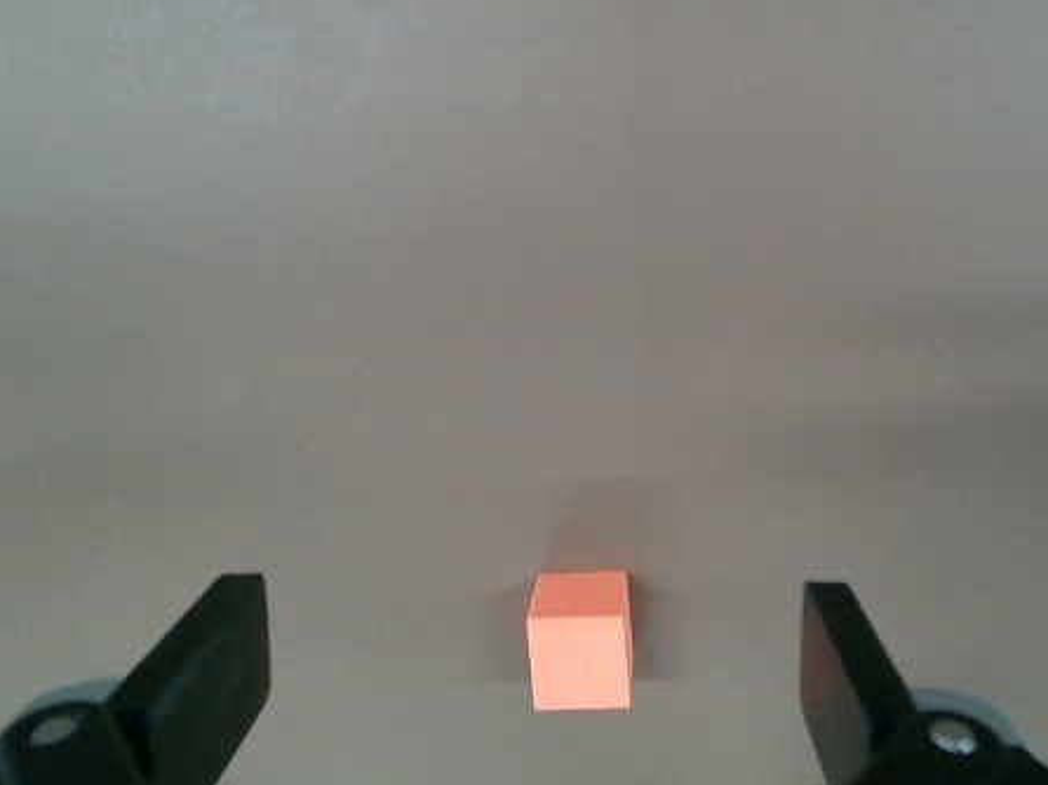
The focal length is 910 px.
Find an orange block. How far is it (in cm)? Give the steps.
Location: (579, 621)
Endpoints: (579, 574), (579, 708)
Apparent size = 708 - 574 = 134 px
Real size: about 8.1 cm
Depth = focal length * real size / apparent size = 910 * 8.1 / 134 = 55.0 cm
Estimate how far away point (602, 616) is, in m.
0.562
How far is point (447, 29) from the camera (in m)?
0.557
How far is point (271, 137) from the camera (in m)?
0.573
